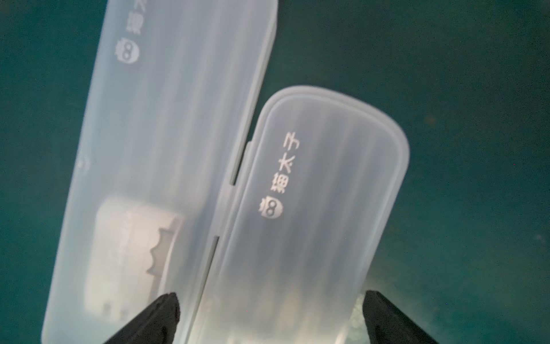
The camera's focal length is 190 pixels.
What distance separates pixel (426, 39) from the printed case at (312, 223) in millimeters? (Use "N/A" if it's out of view.)
Close to 104 millimeters.
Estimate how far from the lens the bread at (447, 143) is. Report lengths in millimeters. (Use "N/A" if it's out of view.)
N/A
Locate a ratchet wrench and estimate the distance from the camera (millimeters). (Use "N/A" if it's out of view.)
N/A
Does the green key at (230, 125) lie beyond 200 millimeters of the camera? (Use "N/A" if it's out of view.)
N/A
Distance between pixel (47, 154) and the labelled case at (166, 149) please
Report lengths in millimeters. (Use "N/A" if it's out of view.)
Somewhere around 66 millimeters.
